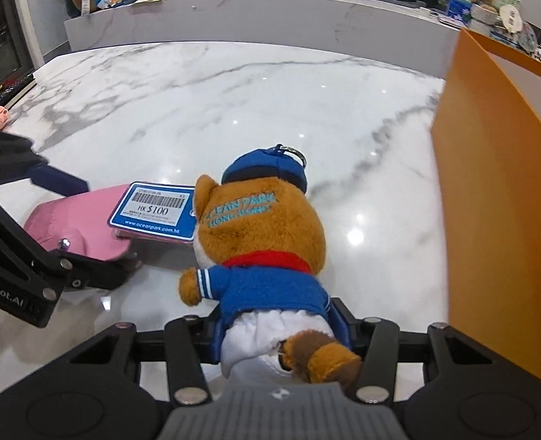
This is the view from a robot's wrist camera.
Estimate depth: the spot at (397, 181). Tell me briefly.
About 223 mm.
How much further away from here is the spot at (407, 38) than the spot at (362, 341)? Tell me briefly.
Looks like 1085 mm.
Say the depth of the spot at (243, 185). Tell me briefly.
Maybe 131 mm.
Give me the depth of the spot at (250, 345). Tell me briefly.
It's 88 mm away.
Tell me how far into the scene the spot at (389, 6) sits, measured from the camera. Tell me briefly.
Around 1172 mm.
